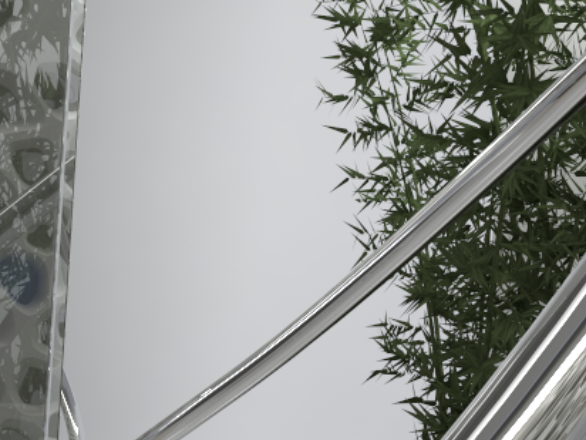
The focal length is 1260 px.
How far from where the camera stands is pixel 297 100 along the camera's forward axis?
925 centimetres

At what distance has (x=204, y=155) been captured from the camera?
893 cm

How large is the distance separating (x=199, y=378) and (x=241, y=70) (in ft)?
7.26

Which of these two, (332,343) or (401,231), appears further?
(332,343)

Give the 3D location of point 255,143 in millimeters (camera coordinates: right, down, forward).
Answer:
(-273, -552, 9096)

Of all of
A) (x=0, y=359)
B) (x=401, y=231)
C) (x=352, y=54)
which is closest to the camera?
(x=0, y=359)

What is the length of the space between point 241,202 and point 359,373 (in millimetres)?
1590

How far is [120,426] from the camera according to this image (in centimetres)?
865

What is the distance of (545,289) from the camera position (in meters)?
4.10

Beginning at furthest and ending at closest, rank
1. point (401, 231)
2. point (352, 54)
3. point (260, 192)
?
point (260, 192)
point (352, 54)
point (401, 231)

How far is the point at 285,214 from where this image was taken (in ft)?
30.2

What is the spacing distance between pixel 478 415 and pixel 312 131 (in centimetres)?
873

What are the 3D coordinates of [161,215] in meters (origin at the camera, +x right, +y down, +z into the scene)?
(-0.92, -0.03, 8.79)

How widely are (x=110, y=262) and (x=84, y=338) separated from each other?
54 centimetres

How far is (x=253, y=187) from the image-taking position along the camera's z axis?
909 centimetres

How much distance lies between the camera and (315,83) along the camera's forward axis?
9.30 metres

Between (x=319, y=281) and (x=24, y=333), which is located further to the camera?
(x=319, y=281)

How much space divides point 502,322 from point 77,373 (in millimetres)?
5284

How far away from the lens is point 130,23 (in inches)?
343

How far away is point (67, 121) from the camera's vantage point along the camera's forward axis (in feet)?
4.73

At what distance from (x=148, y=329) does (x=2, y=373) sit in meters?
7.39

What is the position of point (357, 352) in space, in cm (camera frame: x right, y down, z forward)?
(48, 99, 944)

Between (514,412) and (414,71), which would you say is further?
(414,71)
